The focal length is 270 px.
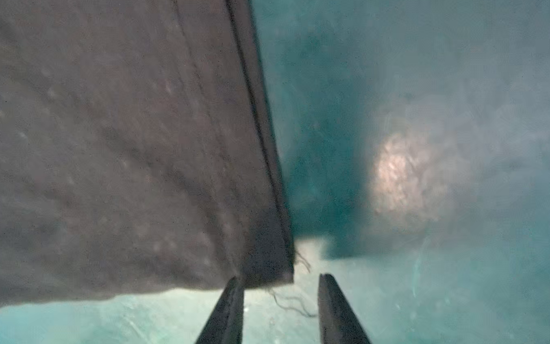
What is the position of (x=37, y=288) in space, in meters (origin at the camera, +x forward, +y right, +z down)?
(0.133, -0.109, 0.049)

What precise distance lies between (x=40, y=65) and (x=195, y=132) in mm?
55

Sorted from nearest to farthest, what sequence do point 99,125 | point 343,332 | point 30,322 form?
point 343,332 → point 99,125 → point 30,322

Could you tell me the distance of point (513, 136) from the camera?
0.085m

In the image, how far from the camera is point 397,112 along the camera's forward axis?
0.281 ft

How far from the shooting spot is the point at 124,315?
0.444 feet

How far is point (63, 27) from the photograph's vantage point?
0.271 feet

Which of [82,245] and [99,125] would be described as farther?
[82,245]

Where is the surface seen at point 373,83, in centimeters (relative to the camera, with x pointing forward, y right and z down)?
(8.3, 3.1, -2.6)

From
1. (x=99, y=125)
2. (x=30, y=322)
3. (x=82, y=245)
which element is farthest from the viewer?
(x=30, y=322)

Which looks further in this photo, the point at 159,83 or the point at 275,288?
the point at 275,288

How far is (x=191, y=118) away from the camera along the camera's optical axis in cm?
9.2

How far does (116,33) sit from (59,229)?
8.1 centimetres

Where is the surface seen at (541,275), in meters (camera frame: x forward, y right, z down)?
(0.104, 0.098, 0.035)

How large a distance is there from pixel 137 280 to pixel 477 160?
13.9cm

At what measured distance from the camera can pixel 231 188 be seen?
101 mm

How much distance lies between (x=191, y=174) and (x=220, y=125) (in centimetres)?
2.1

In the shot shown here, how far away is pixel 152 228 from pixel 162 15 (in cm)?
7.5

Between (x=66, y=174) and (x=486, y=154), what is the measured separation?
149mm

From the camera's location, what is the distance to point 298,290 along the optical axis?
4.68 inches

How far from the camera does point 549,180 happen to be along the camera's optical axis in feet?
0.294

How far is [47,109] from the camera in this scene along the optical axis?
0.309 ft

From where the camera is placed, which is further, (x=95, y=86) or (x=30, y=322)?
(x=30, y=322)
